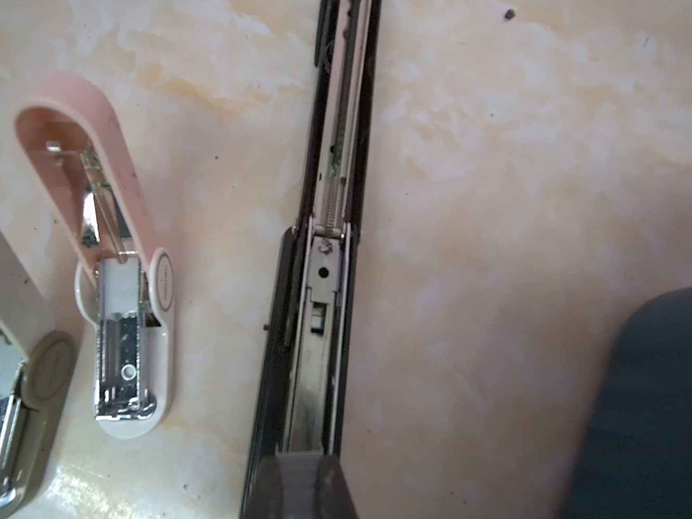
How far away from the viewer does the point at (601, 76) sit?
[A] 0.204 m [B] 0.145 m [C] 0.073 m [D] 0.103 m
A
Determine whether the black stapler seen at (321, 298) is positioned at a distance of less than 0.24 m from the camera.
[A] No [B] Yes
B
